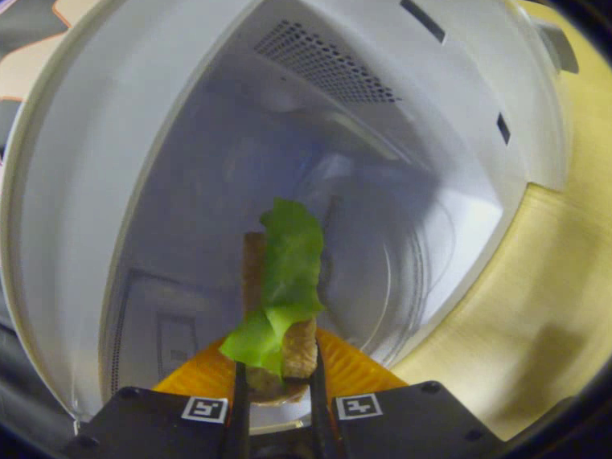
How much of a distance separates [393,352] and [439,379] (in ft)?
0.20

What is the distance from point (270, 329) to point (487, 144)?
14.8 centimetres

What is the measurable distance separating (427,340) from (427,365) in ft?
0.09

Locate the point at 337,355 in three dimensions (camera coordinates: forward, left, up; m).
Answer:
(0.105, -0.016, -0.065)

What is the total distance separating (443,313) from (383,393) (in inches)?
5.17

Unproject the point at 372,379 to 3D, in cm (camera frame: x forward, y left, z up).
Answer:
(8.4, -2.9, -6.8)

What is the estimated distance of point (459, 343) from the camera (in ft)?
0.55

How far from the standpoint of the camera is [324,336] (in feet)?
0.40

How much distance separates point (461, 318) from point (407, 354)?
0.06 m

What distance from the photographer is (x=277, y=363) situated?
94 millimetres

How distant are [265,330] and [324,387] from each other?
37mm

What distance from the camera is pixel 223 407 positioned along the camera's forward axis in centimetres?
5.9

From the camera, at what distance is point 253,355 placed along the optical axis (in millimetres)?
95

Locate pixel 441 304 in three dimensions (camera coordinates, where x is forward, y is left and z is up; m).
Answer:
(0.156, -0.097, -0.059)

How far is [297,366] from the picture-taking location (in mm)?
93

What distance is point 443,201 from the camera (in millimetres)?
179

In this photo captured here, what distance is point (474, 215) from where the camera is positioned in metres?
0.16

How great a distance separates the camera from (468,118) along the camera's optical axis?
93 mm
